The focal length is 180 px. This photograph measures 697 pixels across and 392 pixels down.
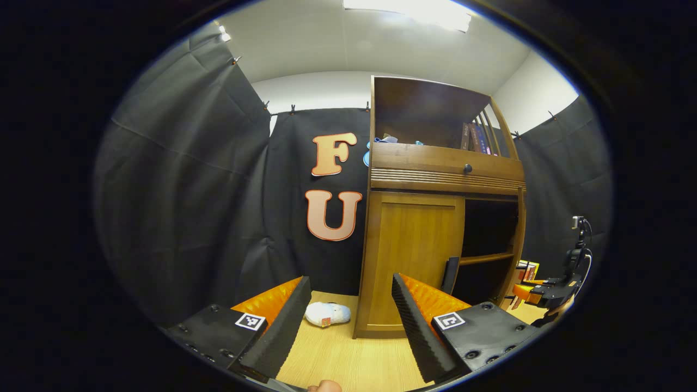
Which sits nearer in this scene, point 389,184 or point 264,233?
point 389,184

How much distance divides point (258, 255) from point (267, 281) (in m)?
0.188

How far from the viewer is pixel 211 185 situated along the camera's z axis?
56.0 centimetres

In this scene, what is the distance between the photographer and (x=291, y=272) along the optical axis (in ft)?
3.061

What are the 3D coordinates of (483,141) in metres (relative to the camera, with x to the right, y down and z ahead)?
(0.613, -0.290, 0.568)

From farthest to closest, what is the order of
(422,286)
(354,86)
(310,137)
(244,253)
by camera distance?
(354,86) → (310,137) → (244,253) → (422,286)

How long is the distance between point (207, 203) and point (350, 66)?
9.886 ft

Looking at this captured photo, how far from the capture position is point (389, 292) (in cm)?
39.3

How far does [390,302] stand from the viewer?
1.271 feet

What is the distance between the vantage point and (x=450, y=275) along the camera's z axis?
35.3cm

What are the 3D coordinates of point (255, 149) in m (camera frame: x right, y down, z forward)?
(-0.535, -0.323, 0.876)

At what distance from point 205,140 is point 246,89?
47.1 cm

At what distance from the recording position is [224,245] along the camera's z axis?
621 millimetres

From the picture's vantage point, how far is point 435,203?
1.328ft

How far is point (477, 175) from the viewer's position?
0.389 meters

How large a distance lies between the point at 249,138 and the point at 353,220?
2.582 ft

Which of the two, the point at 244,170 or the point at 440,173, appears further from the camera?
the point at 244,170

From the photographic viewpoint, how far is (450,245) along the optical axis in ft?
1.271

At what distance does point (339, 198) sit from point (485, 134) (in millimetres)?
842

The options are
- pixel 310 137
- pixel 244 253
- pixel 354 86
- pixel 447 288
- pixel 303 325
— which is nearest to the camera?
pixel 447 288

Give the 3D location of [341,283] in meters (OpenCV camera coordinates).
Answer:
(-0.032, 0.563, 0.907)

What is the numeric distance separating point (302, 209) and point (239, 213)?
1.179 feet

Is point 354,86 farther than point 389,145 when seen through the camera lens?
Yes
